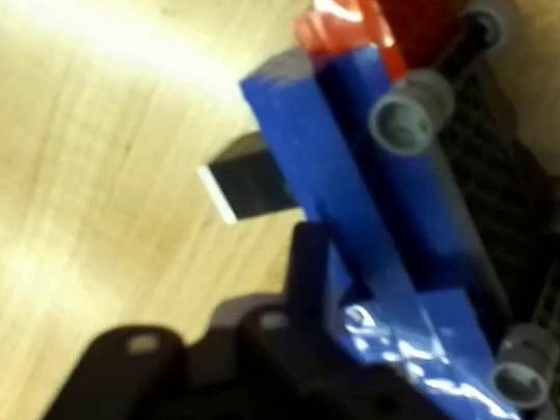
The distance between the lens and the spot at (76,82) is 9 inches.
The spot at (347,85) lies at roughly 6 inches from the camera.
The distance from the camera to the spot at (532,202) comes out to 7 inches.
